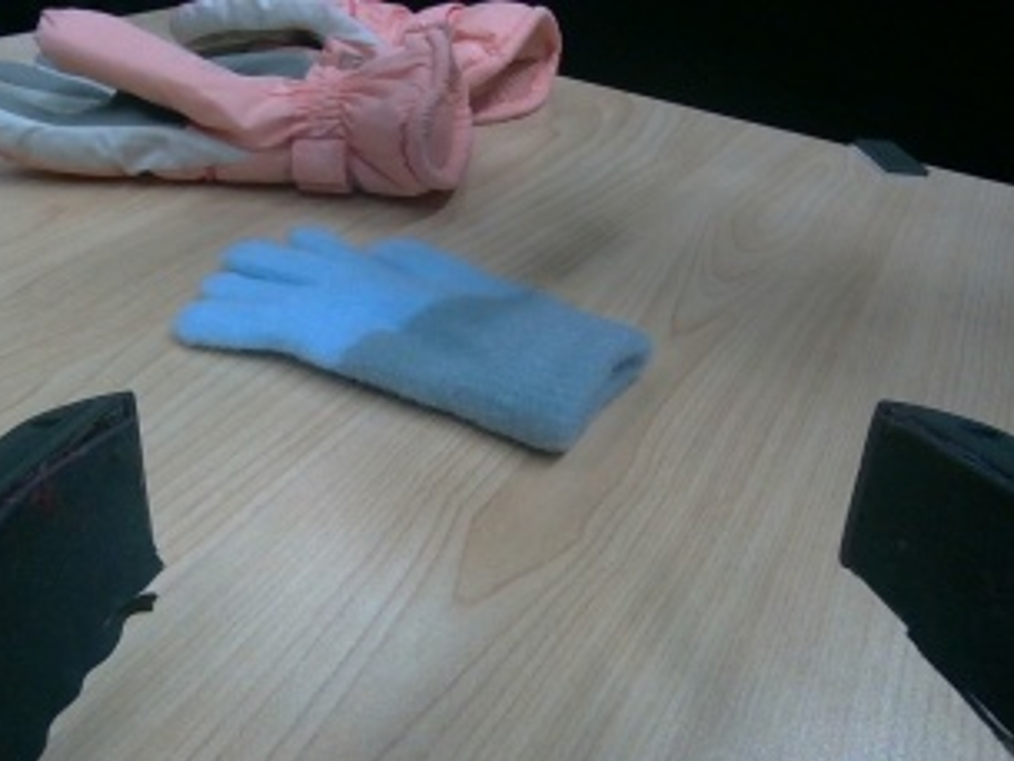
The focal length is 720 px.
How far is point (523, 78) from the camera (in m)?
0.399
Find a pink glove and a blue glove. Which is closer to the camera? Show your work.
Pink glove: at (500, 58), depth ≈ 35.7 cm
Blue glove: at (387, 314), depth ≈ 21.7 cm
Compare the depths: 21.7 < 35.7
Closer to the camera: blue glove
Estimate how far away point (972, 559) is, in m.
0.072
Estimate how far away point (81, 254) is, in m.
0.253
